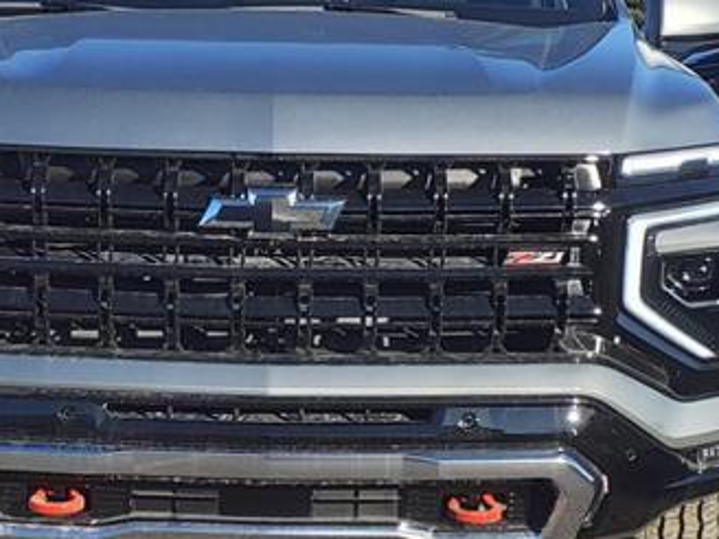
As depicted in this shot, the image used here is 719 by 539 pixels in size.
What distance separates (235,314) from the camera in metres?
3.10

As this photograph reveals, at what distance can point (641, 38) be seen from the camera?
4.07m

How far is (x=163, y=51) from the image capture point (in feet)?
11.2

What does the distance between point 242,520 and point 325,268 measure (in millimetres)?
521

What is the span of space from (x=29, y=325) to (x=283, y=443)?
541 millimetres

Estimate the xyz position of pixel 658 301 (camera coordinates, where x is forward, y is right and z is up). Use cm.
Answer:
(319, 57, -6)

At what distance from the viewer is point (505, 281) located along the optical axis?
3.14m

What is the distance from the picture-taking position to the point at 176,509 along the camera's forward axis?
319 cm

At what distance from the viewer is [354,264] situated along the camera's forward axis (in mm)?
3124

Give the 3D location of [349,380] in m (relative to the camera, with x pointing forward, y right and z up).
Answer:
(3.08, -0.02, -0.21)

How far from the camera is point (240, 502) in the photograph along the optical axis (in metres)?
3.16

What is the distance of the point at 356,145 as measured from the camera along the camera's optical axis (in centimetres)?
308

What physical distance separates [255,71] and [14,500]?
0.98 metres

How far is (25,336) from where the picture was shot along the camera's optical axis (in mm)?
3129

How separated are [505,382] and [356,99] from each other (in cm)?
61

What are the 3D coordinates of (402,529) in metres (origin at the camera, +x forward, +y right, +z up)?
(3.19, 0.08, -0.50)

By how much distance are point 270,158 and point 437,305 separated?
42 cm

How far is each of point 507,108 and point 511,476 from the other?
2.30ft
